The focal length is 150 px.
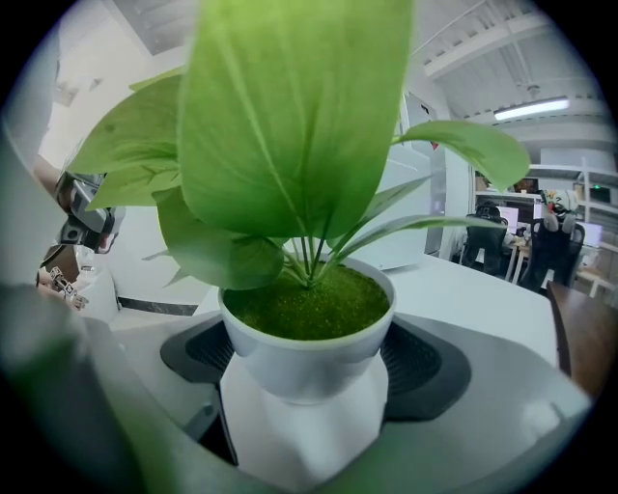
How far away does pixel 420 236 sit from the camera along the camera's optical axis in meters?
0.278

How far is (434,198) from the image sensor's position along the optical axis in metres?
0.665

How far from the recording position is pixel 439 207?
71.2 centimetres

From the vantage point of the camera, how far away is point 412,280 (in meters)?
0.226

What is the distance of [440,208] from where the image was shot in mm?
721

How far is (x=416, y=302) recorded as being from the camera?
0.536 ft

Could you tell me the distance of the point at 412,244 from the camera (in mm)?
276

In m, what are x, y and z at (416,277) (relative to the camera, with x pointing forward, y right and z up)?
(0.234, 0.206, -0.061)

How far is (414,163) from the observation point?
237 millimetres

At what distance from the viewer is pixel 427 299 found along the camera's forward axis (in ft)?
0.543

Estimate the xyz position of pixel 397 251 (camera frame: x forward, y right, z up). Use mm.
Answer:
(267, 182, -13)

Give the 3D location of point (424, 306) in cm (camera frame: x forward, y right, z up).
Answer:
(15.3, 15.4, -8.0)
